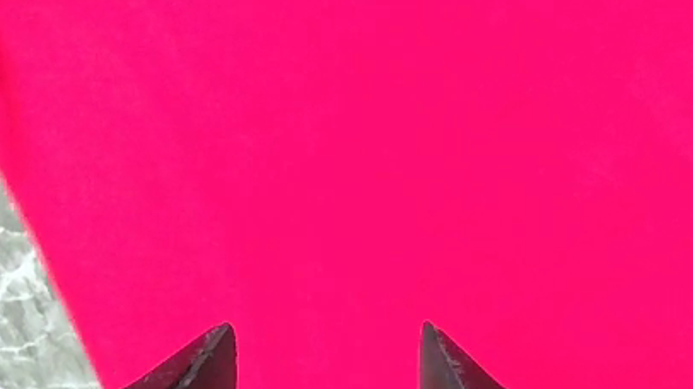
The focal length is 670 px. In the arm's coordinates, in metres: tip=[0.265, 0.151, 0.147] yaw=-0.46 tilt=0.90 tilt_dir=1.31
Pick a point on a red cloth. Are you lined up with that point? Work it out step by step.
Red cloth: pixel (545, 106)
Going straight down, the gripper lands at: (418, 305)
Error right in the picture ≈ 0.051 m
Error up in the picture ≈ 0.080 m
Picture right, in the arm's axes = (cos(yaw), sin(yaw)) = (cos(-0.46), sin(-0.46)) = (0.896, -0.444)
Picture up, in the arm's axes = (-sin(yaw), cos(yaw)) = (0.444, 0.896)
Move = error right × picture right + error up × picture up = 0.051 × (0.896, -0.444) + 0.080 × (0.444, 0.896) = (0.081, 0.049) m
Target = tip + move = (0.265, 0.151) + (0.081, 0.049) = (0.346, 0.200) m
Length of the move = √(0.081² + 0.049²) = 0.095 m
Lined up (within 0.02 m)? 0.095 ≥ 0.02, so no
